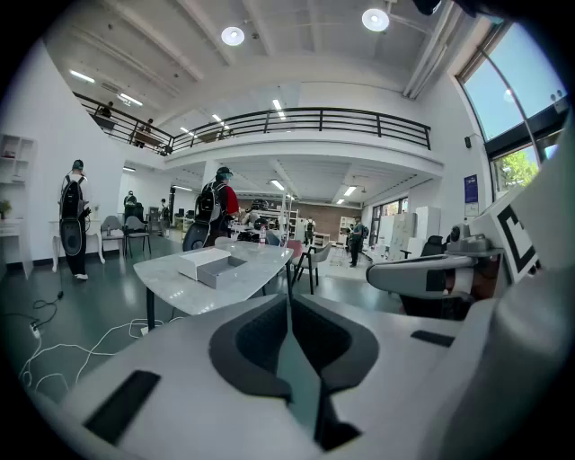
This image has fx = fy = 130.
closest between the spot at (187,140) and the box @ (227,271) = the box @ (227,271)
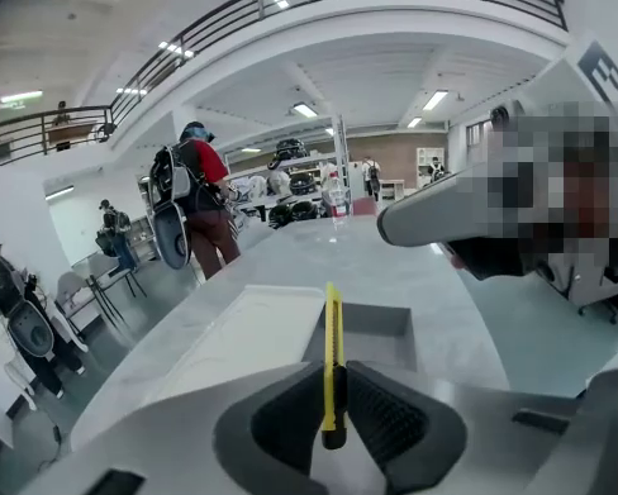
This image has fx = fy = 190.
closest between the grey open box @ (369,331) and the slim yellow utility knife @ (331,328) = the slim yellow utility knife
